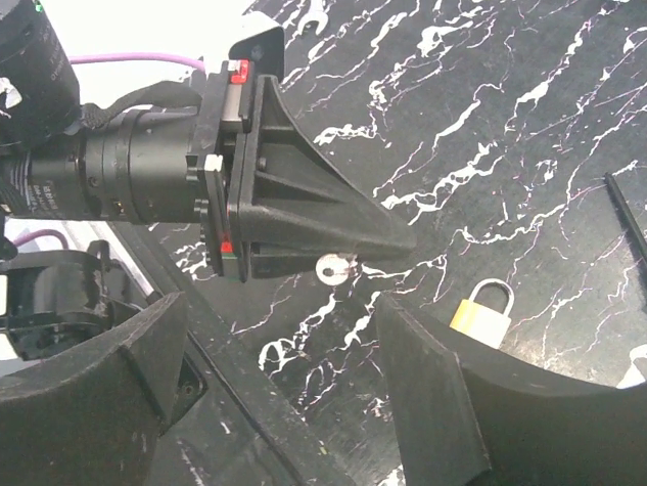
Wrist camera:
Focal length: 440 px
In this picture, the padlock is left of the gripper or right?
Answer:
Right
Estimate the distance between the camera and the padlock. Report lengths in cm. No need to be exact.
Answer:
32 cm
